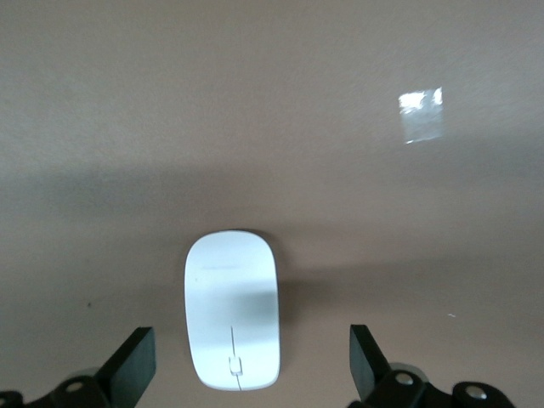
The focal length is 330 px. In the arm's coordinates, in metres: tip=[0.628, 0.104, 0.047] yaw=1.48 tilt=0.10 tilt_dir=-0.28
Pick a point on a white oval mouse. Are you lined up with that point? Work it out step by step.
White oval mouse: pixel (231, 280)
Where the gripper would land: (260, 288)
Error right in the picture ≈ -0.019 m
Error up in the picture ≈ 0.005 m
Picture right, in the arm's axes = (cos(yaw), sin(yaw)) = (cos(1.48), sin(1.48)) = (0.091, 0.996)
Picture up, in the arm's axes = (-sin(yaw), cos(yaw)) = (-0.996, 0.091)
Move = error right * picture right + error up * picture up = -0.019 * (0.091, 0.996) + 0.005 * (-0.996, 0.091) = (-0.007, -0.018) m
Target = tip + move = (0.628, 0.104) + (-0.007, -0.018) = (0.621, 0.086) m
Distance to move = sqrt((-0.007)^2 + (-0.018)^2) = 0.019 m
Lined up (within 0.02 m)? 0.019 < 0.02, so yes
